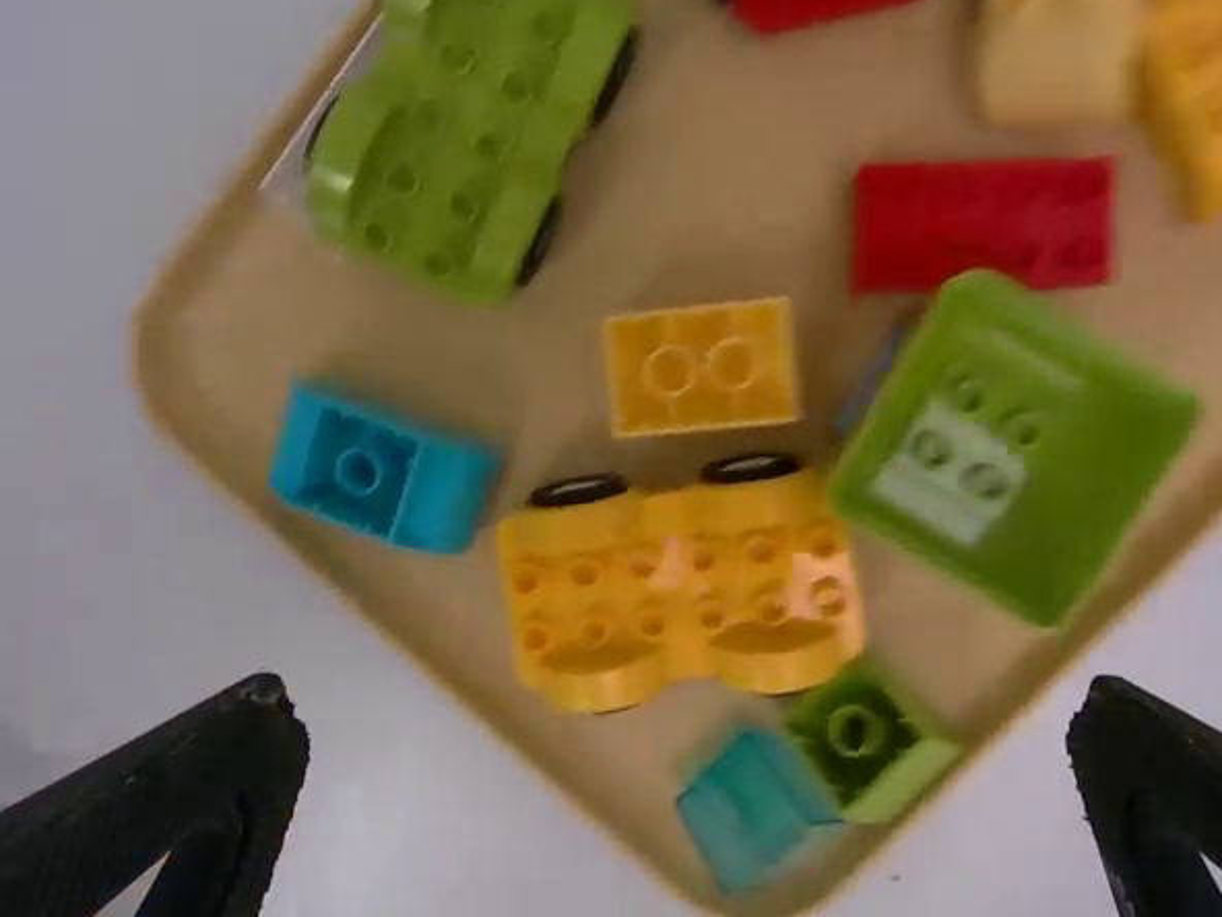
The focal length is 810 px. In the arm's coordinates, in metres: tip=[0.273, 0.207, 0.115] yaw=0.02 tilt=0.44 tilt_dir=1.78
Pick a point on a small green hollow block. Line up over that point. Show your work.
Small green hollow block: at (1016, 443)
Where the gripper would land: (721, 547)
Offset right in the image ≈ 0.077 m
Offset up in the image ≈ 0.027 m
Image right, in the arm's axes = (cos(yaw), sin(yaw)) = (cos(0.02), sin(0.02)) = (1.000, 0.020)
Image up, in the arm's axes = (-sin(yaw), cos(yaw)) = (-0.020, 1.000)
Move = offset right * image right + offset up * image up = 0.077 * (1.000, 0.020) + 0.027 * (-0.020, 1.000) = (0.076, 0.029) m
Target = tip + move = (0.273, 0.207) + (0.076, 0.029) = (0.349, 0.236) m
Distance to move = sqrt(0.076^2 + 0.029^2) = 0.081 m
Lined up before moving (within 0.02 m)? 0.081 >= 0.02, so no
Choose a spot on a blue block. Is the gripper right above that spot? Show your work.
Blue block: at (405, 484)
Where the gripper would land: (721, 547)
Offset right in the image ≈ -0.088 m
Offset up in the image ≈ 0.017 m
Image right, in the arm's axes = (cos(yaw), sin(yaw)) = (cos(0.02), sin(0.02)) = (1.000, 0.020)
Image up, in the arm's axes = (-sin(yaw), cos(yaw)) = (-0.020, 1.000)
Move = offset right * image right + offset up * image up = -0.088 * (1.000, 0.020) + 0.017 * (-0.020, 1.000) = (-0.088, 0.015) m
Target = tip + move = (0.273, 0.207) + (-0.088, 0.015) = (0.185, 0.222) m
Distance to move = sqrt((-0.088)^2 + 0.015^2) = 0.089 m
Lined up (within 0.02 m)? 0.089 >= 0.02, so no
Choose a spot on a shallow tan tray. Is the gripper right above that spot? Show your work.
Shallow tan tray: at (709, 193)
Where the gripper would land: (721, 547)
Offset right in the image ≈ -0.003 m
Offset up in the image ≈ 0.098 m
Image right, in the arm's axes = (cos(yaw), sin(yaw)) = (cos(0.02), sin(0.02)) = (1.000, 0.020)
Image up, in the arm's axes = (-sin(yaw), cos(yaw)) = (-0.020, 1.000)
Move = offset right * image right + offset up * image up = -0.003 * (1.000, 0.020) + 0.098 * (-0.020, 1.000) = (-0.005, 0.098) m
Target = tip + move = (0.273, 0.207) + (-0.005, 0.098) = (0.268, 0.305) m
Distance to move = sqrt((-0.005)^2 + 0.098^2) = 0.098 m
Lined up (within 0.02 m)? 0.098 >= 0.02, so no
